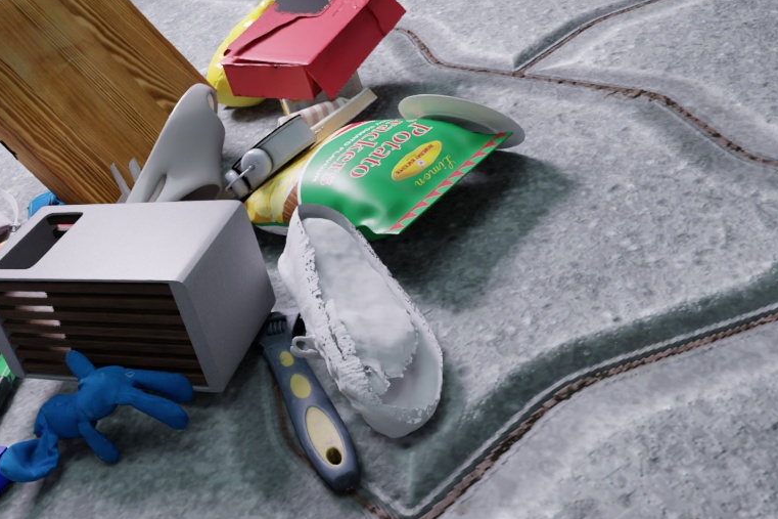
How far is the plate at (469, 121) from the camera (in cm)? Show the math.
Edge pixels: (401, 100), (525, 138)
Actual size across the view ≈ 13.6 cm
Size in the image = √((525 - 401)² + (138 - 100)²) = 130 px
Focal length ≈ 940 px
Depth = focal length · actual size / size in the image = 940 · 13.6 / 130 = 98.3 cm
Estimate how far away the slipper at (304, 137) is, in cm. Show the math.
Edge pixels: (225, 195), (369, 89)
Actual size across the view ≈ 21.3 cm
Size in the image = √((369 - 225)² + (195 - 89)²) = 179 px
Depth = focal length · actual size / size in the image = 940 · 21.3 / 179 = 111.9 cm
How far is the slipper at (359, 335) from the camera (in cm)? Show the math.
Edge pixels: (287, 231), (429, 420)
Actual size across the view ≈ 19.2 cm
Size in the image = √((429 - 287)² + (420 - 231)²) = 236 px
Depth = focal length · actual size / size in the image = 940 · 19.2 / 236 = 76.5 cm
